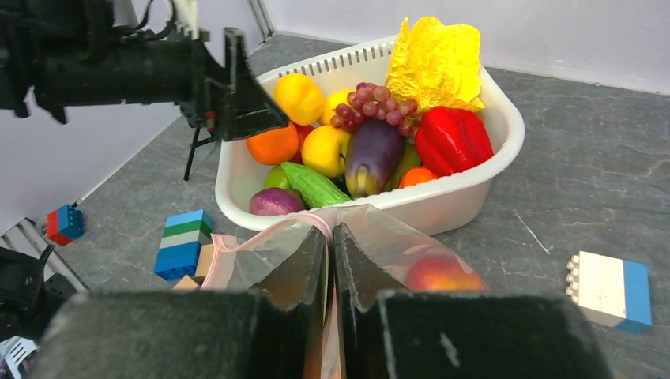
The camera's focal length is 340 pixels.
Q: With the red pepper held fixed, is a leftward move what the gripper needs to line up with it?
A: no
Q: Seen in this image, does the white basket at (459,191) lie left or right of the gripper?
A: right
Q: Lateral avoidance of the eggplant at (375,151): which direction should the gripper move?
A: left
